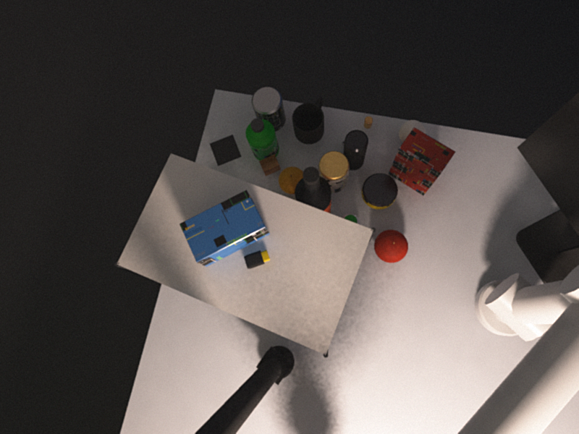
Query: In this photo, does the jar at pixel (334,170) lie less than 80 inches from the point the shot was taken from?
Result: yes
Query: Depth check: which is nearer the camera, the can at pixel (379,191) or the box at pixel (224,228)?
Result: the box
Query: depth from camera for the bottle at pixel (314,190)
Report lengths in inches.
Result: 32.8 inches
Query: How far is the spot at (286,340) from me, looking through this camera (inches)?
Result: 40.0 inches
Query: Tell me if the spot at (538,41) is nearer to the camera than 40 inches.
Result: no
